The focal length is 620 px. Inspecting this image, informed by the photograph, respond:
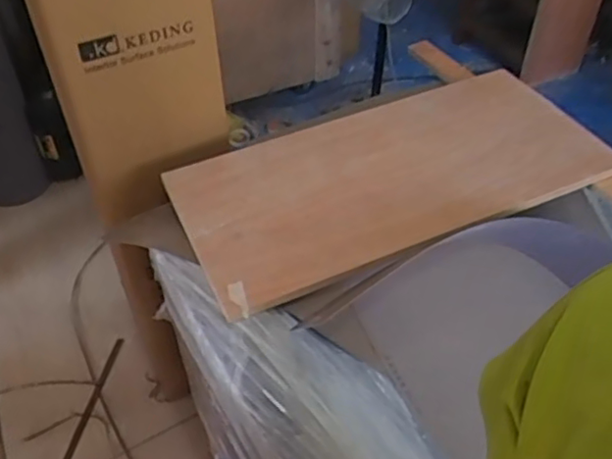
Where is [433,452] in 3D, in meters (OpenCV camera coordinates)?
(0.179, 0.312, 0.876)

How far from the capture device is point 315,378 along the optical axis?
0.839m

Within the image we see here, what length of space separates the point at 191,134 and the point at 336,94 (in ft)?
5.274

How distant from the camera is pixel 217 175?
106.9cm

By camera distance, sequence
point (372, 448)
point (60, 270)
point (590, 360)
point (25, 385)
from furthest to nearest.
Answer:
point (60, 270) → point (25, 385) → point (372, 448) → point (590, 360)

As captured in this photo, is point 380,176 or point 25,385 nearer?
point 380,176

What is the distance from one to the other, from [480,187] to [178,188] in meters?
0.508

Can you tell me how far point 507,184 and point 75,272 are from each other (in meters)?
1.300

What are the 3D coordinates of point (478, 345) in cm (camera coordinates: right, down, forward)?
(28.3, 19.1, 102.9)

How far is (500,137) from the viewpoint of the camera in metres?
1.143

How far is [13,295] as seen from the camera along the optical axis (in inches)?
70.47

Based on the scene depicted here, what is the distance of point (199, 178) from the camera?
105.8cm

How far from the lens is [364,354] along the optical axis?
0.954 meters

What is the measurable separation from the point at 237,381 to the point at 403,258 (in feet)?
1.031

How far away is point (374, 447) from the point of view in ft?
2.550

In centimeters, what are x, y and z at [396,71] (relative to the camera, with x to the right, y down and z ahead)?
(39.9, -69.6, 274.7)

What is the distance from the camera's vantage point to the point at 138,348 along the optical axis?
1702 mm

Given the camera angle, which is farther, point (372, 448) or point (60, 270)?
point (60, 270)

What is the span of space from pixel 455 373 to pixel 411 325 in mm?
108

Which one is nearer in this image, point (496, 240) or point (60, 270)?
point (496, 240)

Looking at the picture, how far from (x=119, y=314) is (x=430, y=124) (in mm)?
1059

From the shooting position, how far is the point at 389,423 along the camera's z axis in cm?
86.2

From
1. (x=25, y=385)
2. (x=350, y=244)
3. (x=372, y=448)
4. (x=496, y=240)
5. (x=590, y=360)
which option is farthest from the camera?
(x=25, y=385)
